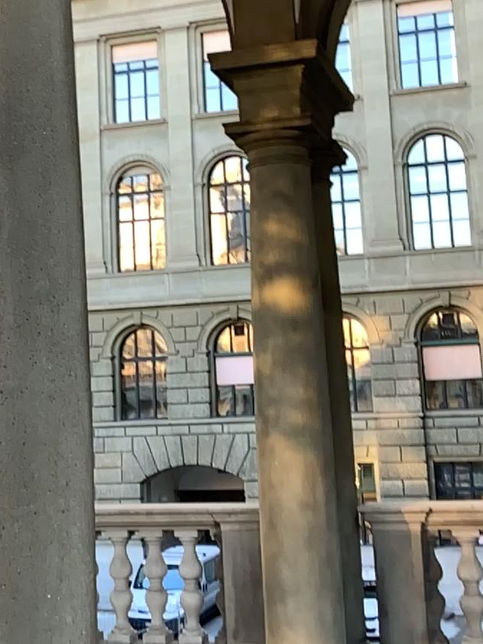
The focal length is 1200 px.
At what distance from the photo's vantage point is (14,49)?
3.07 metres

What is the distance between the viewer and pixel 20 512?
2982 millimetres

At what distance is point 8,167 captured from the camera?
3.04 m

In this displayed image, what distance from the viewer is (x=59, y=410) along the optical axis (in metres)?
3.04
